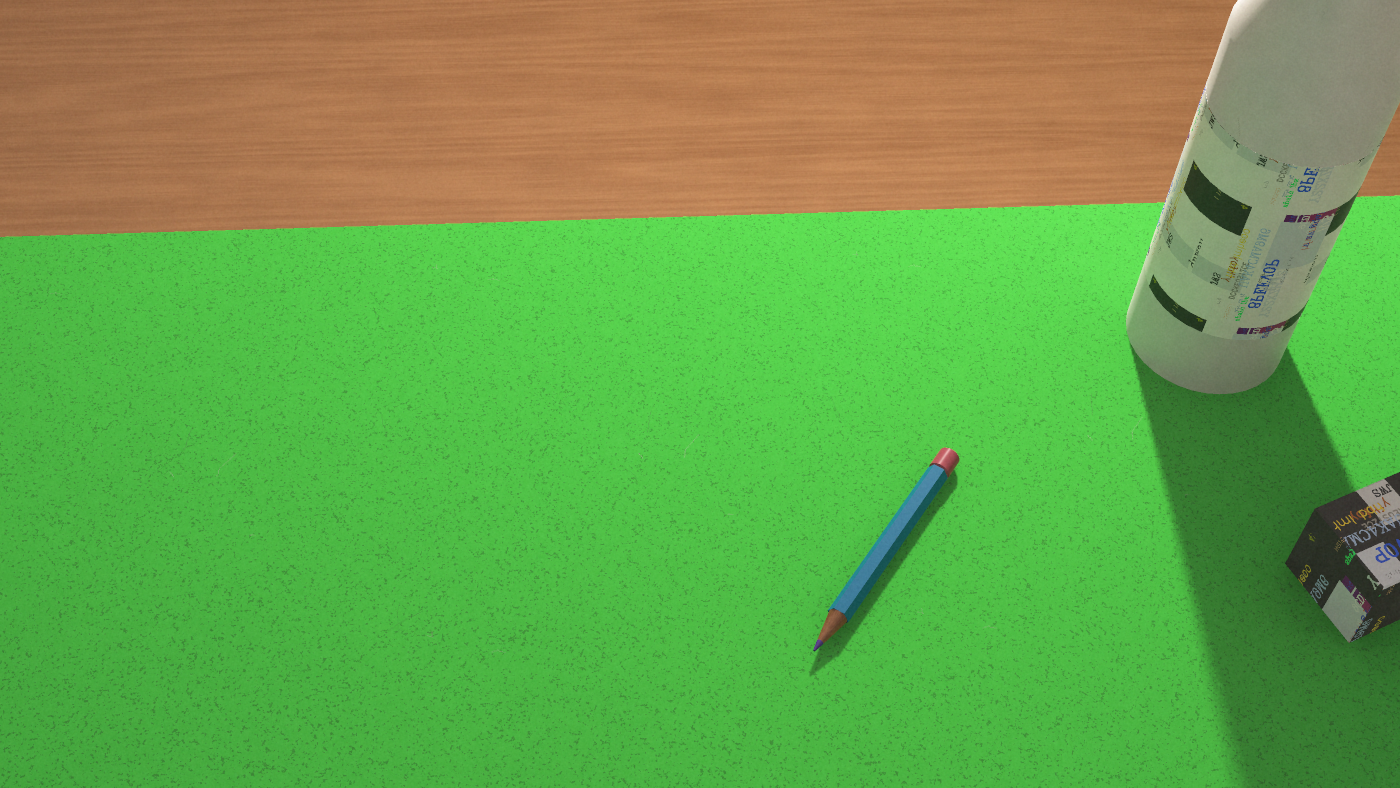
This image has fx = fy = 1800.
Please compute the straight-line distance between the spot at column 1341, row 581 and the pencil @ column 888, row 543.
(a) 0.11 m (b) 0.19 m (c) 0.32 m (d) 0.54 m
b
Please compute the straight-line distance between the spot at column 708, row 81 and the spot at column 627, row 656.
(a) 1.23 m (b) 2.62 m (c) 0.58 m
a
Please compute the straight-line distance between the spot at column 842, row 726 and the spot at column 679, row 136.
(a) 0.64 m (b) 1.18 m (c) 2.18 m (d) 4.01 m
b
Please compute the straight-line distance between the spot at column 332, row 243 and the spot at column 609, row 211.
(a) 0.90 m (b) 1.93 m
a
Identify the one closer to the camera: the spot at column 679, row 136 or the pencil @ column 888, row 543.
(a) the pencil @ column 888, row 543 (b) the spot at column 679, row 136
a
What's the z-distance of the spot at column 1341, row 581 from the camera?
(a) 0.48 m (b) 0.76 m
b
